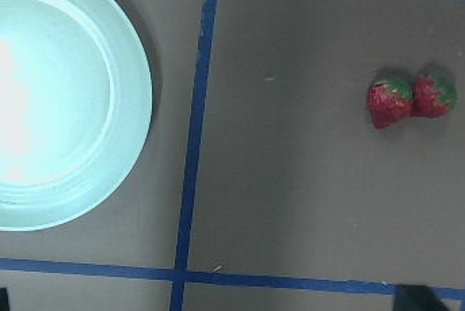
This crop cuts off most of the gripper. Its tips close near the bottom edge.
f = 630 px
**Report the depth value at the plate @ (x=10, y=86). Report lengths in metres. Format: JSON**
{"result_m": 0.459}

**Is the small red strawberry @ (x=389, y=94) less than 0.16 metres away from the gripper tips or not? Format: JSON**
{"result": false}

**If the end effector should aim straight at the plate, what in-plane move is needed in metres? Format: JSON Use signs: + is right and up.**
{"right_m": -0.123, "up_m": 0.019}

